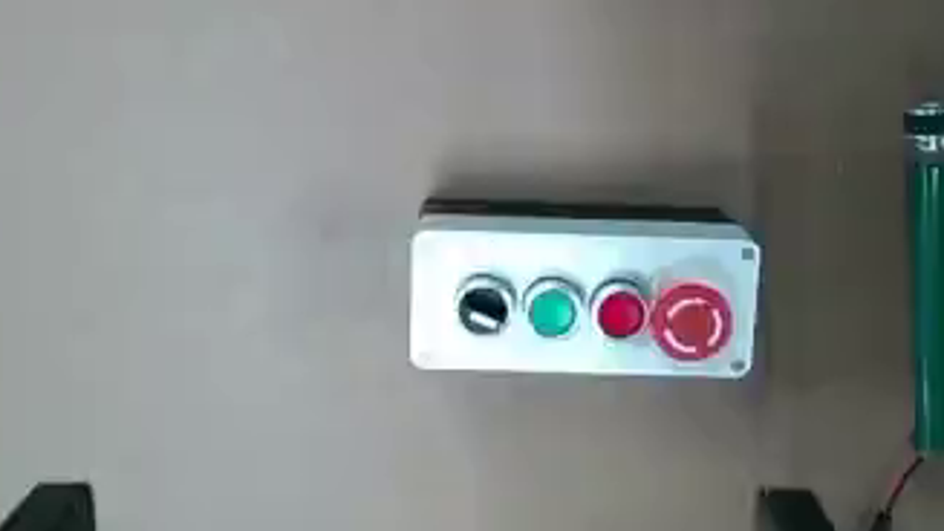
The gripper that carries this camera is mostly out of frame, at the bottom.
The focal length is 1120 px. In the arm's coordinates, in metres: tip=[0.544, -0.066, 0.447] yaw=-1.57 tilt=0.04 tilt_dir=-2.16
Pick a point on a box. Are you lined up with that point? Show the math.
Box: pixel (581, 301)
Spot straight below the gripper: (461, 112)
Gap right in the image ≈ 0.058 m
Gap up in the image ≈ -0.084 m
Image right, in the arm's axes = (cos(yaw), sin(yaw)) = (cos(-1.57), sin(-1.57)) = (0.001, -1.000)
Image up, in the arm's axes = (-sin(yaw), cos(yaw)) = (1.000, 0.001)
Move = gap right * image right + gap up * image up = 0.058 * (0.001, -1.000) + (-0.084) * (1.000, 0.001) = (-0.084, -0.058) m
Goal = tip + move = (0.544, -0.066) + (-0.084, -0.058) = (0.460, -0.124) m
Distance to move = sqrt((-0.084)^2 + (-0.058)^2) = 0.102 m
Lined up (within 0.02 m)? 0.102 >= 0.02, so no
